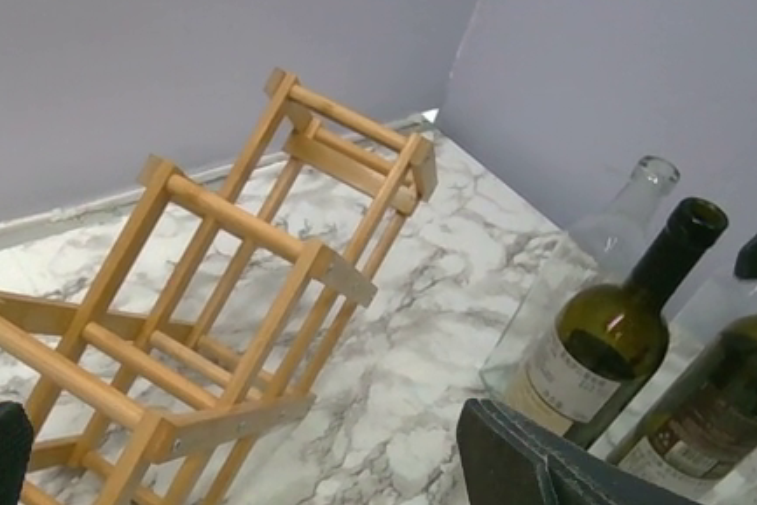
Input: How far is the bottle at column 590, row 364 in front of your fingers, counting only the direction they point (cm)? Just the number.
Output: 21.5
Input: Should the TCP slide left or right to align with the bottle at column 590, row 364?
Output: right
